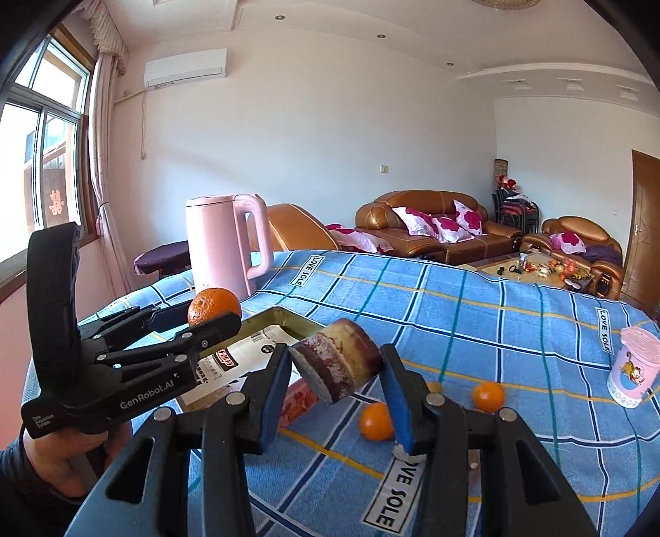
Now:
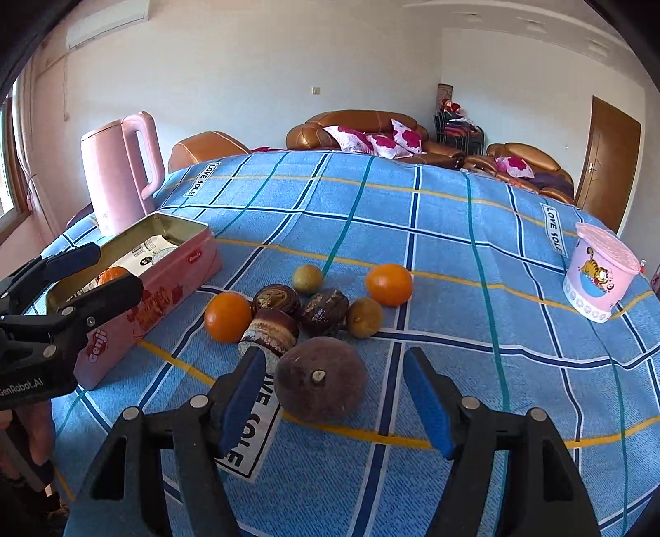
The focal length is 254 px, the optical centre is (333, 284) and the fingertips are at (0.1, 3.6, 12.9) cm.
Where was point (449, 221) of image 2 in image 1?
[525, 335]
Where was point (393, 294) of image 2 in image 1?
[492, 405]
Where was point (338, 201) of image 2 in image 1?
[441, 316]
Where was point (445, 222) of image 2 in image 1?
[523, 337]
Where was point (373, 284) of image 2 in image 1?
[479, 397]
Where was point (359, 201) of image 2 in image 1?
[458, 317]
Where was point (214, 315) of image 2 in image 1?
[370, 420]
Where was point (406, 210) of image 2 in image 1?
[494, 326]
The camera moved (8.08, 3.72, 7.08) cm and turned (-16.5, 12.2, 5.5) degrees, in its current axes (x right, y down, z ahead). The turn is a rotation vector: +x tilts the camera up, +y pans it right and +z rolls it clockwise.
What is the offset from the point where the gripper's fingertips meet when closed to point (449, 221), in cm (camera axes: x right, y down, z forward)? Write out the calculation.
Same point in image 1: (525, 335)
Lens distortion: too large to triangulate
Estimated depth ~ 29.9 cm
Right of the camera ~ 15.1 cm
Down from the camera ~ -8.2 cm
From the fingertips = (right, down, depth) - fingertips = (15.1, -8.2, 29.9) - (0.1, 3.6, 12.9) = (15.0, -11.8, 17.0) cm
Between the fingers? no
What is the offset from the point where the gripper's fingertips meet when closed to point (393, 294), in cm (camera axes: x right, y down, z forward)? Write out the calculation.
Same point in image 1: (492, 405)
Lens distortion: too large to triangulate
Estimated depth ~ 19.3 cm
Right of the camera = (x - centre x) * depth / focal length = (393 - 333) * 19.3 / 254 = 4.6 cm
Down from the camera = (y - centre y) * depth / focal length = (294 - 284) * 19.3 / 254 = 0.8 cm
From the fingertips = (right, down, depth) - fingertips = (4.6, 0.8, 19.3) - (0.1, 3.6, 12.9) = (4.5, -2.8, 6.4) cm
Between the fingers? no
